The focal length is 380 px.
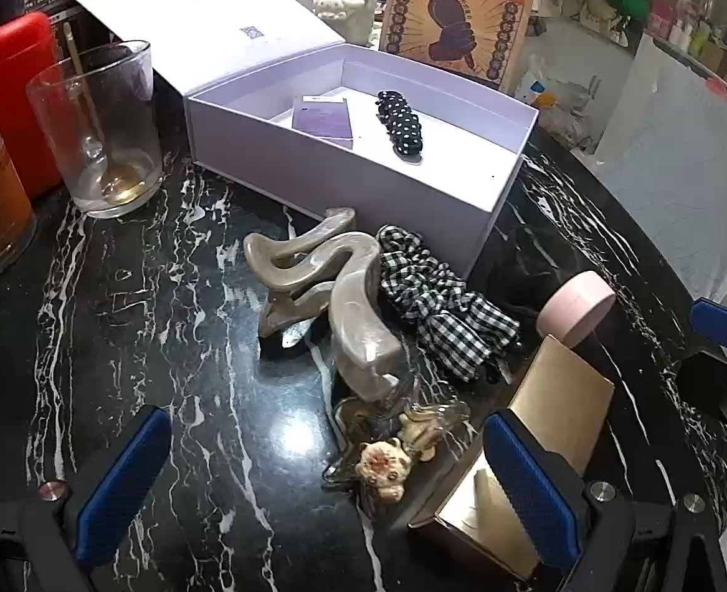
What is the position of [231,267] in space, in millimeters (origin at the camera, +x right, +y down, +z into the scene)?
(-76, -16, 210)

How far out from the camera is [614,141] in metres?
1.41

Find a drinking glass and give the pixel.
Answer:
(101, 126)

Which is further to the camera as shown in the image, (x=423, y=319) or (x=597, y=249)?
(x=597, y=249)

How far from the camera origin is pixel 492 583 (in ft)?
0.41

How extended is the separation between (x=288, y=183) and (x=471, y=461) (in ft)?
0.64

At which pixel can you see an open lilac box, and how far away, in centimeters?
(357, 189), 21.1 centimeters

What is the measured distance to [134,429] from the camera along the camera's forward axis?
3.32 inches

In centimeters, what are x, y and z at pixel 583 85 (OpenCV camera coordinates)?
(134.5, -123.1, 175.2)

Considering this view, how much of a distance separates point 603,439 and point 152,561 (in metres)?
0.23

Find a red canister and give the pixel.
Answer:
(8,89)

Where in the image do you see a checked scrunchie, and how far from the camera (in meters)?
(444, 307), 0.193 meters

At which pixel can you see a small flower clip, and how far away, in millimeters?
[388, 457], 126 millimeters

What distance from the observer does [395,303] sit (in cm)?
19.9

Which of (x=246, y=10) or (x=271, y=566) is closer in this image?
(x=271, y=566)

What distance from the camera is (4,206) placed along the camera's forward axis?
163 mm

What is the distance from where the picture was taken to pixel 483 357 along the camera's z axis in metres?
0.17

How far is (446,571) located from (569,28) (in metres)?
2.60

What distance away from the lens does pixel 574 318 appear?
0.563 feet

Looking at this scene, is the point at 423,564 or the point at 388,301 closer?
the point at 423,564

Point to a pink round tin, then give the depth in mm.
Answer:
(578,307), 171 mm

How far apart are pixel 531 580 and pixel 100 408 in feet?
0.71

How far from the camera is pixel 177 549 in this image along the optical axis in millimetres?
115
